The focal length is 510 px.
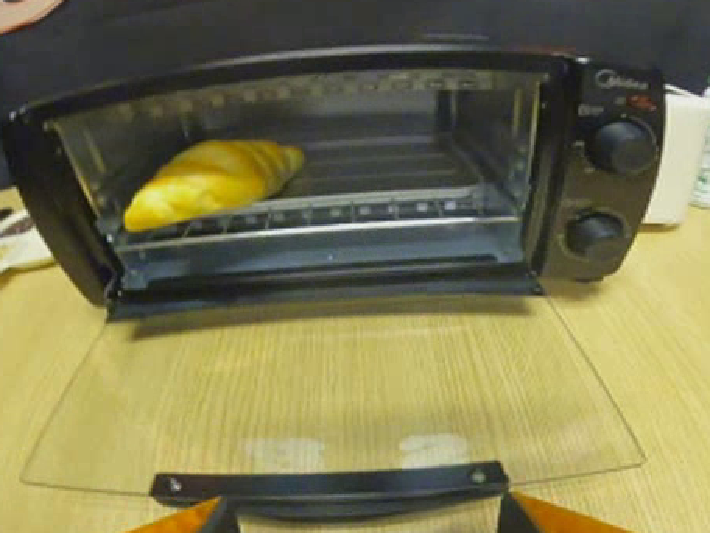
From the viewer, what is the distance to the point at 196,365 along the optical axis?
0.292 meters

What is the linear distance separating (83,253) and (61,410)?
4.61 inches

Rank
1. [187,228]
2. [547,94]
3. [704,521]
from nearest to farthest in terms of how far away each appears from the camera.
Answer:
[704,521] → [547,94] → [187,228]

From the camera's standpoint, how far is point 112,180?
31.9 centimetres

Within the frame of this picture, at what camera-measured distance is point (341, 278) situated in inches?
12.13

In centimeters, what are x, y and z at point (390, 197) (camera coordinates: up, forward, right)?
(5.0, 31.2, 2.1)

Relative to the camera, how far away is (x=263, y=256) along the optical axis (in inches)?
12.78

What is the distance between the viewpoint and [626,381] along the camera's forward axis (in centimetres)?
24.6

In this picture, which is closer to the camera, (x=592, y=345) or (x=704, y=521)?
(x=704, y=521)

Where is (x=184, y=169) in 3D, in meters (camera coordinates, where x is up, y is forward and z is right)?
(0.071, 0.297, -0.104)

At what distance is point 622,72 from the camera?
205 mm

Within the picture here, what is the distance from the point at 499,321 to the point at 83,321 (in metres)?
0.299

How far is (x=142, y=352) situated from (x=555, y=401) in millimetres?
253

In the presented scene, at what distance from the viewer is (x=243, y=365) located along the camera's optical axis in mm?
289

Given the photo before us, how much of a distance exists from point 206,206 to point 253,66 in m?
0.101

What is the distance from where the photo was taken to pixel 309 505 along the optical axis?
19.1 centimetres

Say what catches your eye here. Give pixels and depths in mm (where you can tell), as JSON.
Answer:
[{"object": "golden croissant", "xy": [212, 181], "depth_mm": 291}, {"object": "black toaster oven", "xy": [352, 173]}]

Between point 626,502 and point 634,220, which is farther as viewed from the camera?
point 634,220
